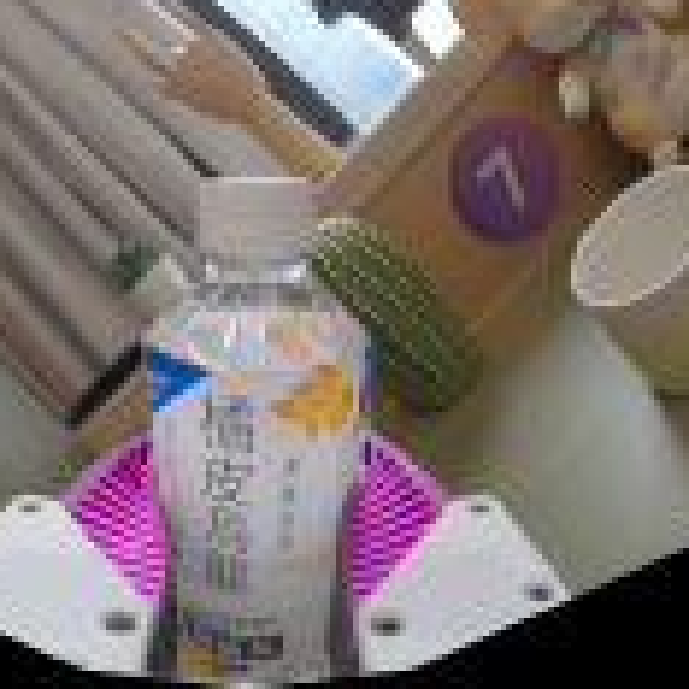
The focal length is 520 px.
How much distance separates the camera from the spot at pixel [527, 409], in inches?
13.8
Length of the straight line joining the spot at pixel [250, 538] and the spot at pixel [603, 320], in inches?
7.6
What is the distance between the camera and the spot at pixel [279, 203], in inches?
4.1
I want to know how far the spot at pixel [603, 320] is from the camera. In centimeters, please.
22.7
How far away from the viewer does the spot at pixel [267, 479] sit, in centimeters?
10.6
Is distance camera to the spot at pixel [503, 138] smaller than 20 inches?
Yes.
